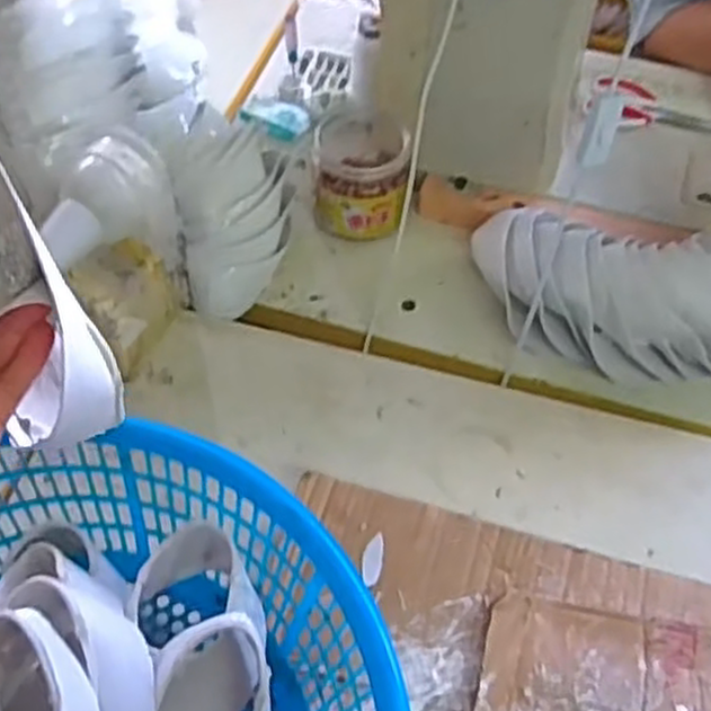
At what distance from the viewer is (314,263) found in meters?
0.950

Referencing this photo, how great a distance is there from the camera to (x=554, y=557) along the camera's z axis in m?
0.703

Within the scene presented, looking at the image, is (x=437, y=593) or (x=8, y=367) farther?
(x=437, y=593)

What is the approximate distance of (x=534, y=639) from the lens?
2.151 ft

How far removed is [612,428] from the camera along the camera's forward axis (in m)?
0.807

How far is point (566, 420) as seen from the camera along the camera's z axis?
0.815 metres

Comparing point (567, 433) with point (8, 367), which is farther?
point (567, 433)

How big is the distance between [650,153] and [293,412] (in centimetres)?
51.6

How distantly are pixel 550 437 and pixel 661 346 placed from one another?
0.458 ft

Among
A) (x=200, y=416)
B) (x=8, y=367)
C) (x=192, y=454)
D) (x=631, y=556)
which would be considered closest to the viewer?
(x=8, y=367)

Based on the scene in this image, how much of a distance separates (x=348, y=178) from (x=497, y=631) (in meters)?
0.506

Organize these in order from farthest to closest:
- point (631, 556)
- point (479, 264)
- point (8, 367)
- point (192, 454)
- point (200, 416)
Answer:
point (479, 264) → point (200, 416) → point (631, 556) → point (192, 454) → point (8, 367)

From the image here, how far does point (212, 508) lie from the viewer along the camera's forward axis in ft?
2.127

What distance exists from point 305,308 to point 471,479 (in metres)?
0.267

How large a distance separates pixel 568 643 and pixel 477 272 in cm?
42.2

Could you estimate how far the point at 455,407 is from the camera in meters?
0.822

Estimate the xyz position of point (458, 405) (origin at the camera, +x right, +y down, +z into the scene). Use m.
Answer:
(0.098, 0.051, 0.822)

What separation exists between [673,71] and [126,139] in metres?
0.692

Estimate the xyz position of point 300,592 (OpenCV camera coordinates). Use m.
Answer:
(-0.041, 0.176, 0.611)

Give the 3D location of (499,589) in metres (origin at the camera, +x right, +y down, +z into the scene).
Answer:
(0.120, 0.195, 0.688)

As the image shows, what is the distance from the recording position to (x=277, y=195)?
36.03 inches

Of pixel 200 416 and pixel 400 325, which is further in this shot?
pixel 400 325

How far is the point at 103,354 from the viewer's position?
0.429 m
